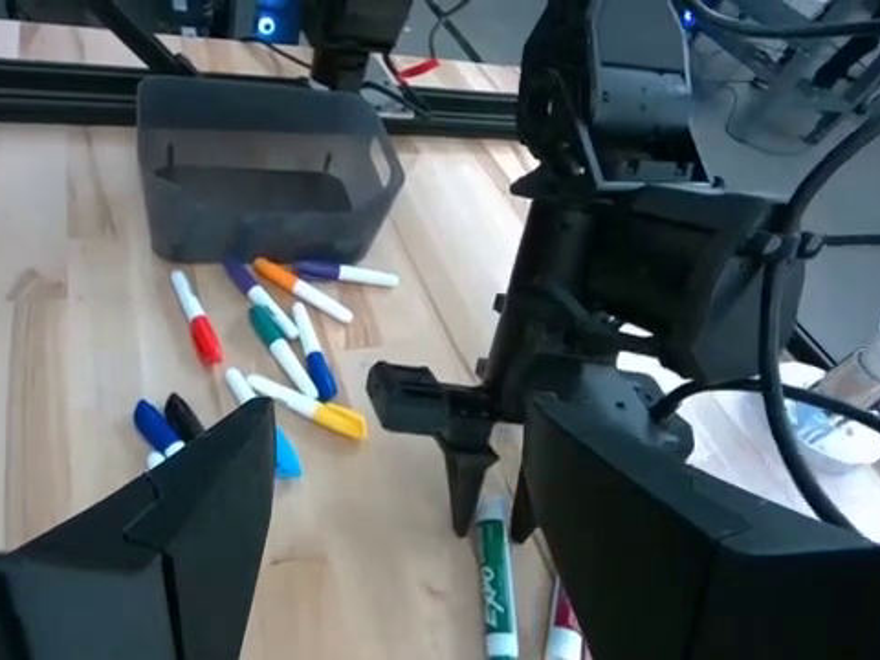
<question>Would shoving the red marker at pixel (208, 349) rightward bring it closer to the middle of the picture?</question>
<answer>Yes</answer>
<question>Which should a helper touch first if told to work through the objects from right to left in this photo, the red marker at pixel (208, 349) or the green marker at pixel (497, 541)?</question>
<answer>The green marker</answer>
